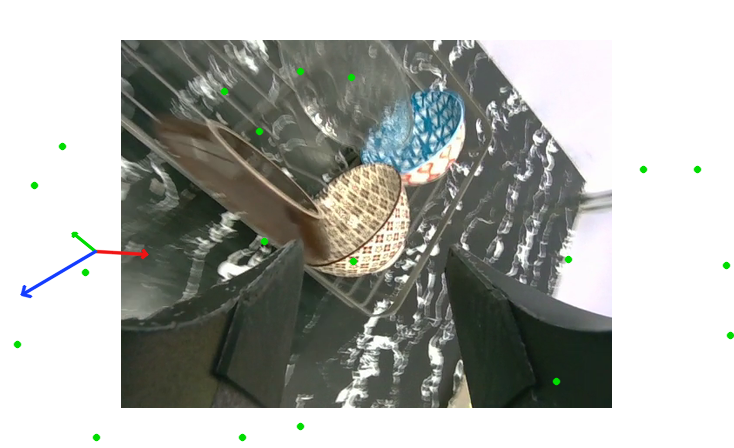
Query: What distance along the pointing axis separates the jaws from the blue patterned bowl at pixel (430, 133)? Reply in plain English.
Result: The blue patterned bowl at pixel (430, 133): 0.22 meters.
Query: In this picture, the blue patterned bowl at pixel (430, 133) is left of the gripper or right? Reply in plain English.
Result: My answer: right.
